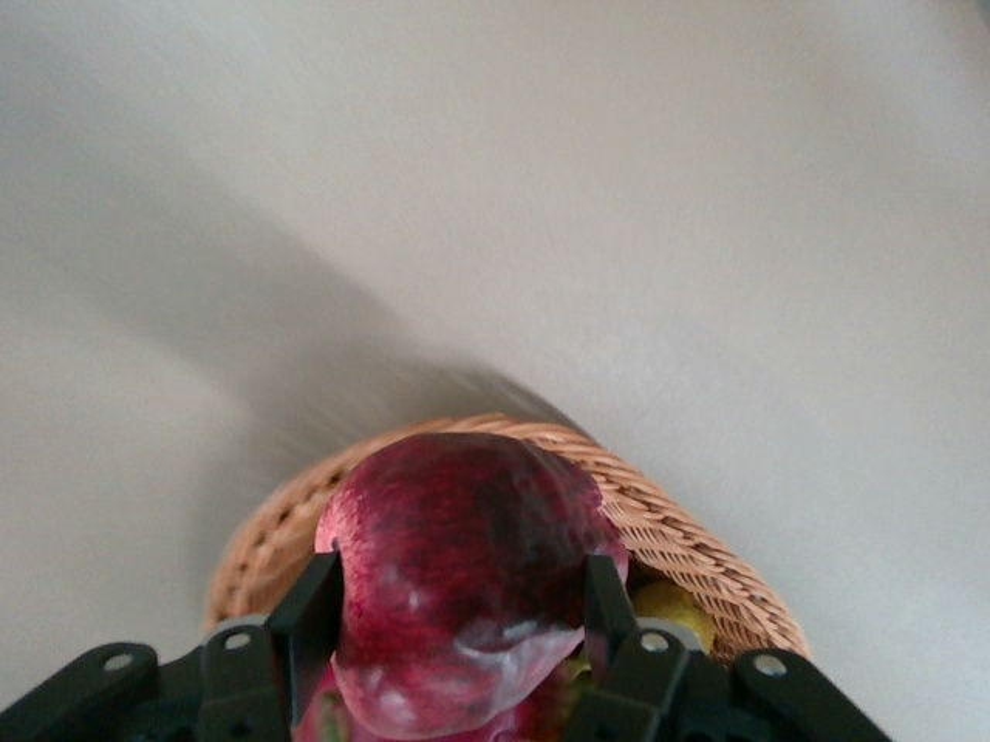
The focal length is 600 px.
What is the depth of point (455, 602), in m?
0.137
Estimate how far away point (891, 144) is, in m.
0.319
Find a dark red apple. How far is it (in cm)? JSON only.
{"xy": [461, 532], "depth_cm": 14.4}
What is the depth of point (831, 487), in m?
0.367
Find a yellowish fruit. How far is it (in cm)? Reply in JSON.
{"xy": [665, 602], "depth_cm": 31.9}
